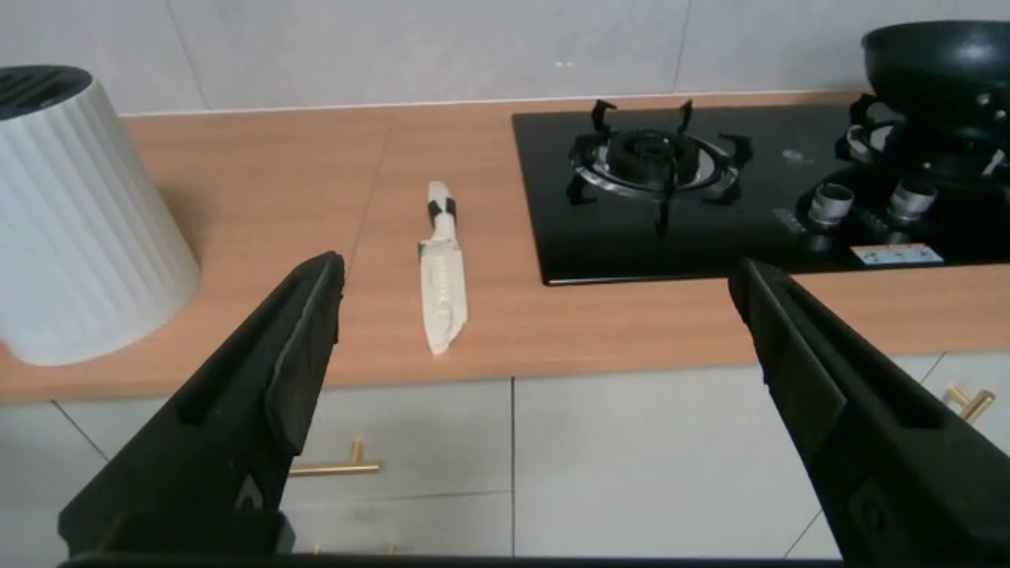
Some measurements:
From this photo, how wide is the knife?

4 cm

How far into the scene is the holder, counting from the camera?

38 cm

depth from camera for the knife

46 cm

